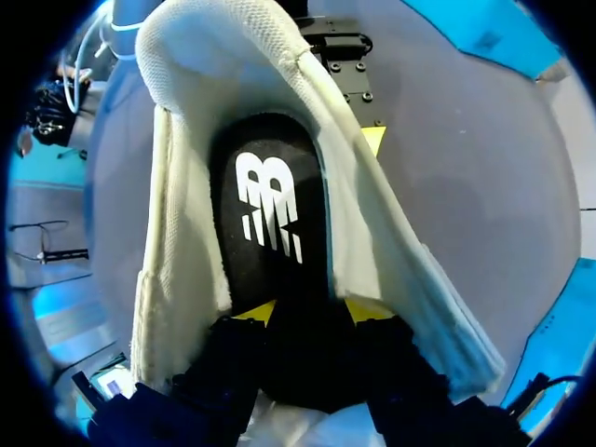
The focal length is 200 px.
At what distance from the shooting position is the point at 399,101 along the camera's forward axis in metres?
0.124

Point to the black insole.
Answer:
[271,214]

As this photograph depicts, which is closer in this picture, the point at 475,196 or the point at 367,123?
the point at 367,123

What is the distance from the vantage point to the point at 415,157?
0.125m

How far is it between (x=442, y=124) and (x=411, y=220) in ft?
0.303

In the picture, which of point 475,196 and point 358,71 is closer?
point 358,71

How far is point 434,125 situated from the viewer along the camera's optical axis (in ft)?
0.400

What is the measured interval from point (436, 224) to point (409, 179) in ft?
0.130

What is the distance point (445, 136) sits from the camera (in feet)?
0.398

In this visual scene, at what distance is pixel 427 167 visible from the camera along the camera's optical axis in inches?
4.88

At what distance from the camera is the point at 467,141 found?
119 millimetres

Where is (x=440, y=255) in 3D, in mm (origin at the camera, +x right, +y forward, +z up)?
(98, 124, -20)

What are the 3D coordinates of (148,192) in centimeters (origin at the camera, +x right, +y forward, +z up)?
(-16.5, 14.5, 3.7)

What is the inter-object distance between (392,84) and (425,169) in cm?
8.2

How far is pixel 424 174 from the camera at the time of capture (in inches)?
4.90

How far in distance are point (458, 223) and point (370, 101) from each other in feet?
0.371

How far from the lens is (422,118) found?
0.123 m

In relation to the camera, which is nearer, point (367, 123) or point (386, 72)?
point (367, 123)
